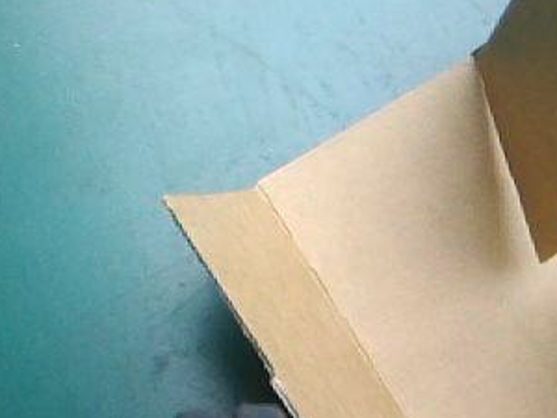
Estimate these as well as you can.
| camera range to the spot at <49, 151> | 37.1 centimeters. |
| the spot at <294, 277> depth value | 33.0 centimeters. |
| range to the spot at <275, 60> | 38.8 centimeters. |
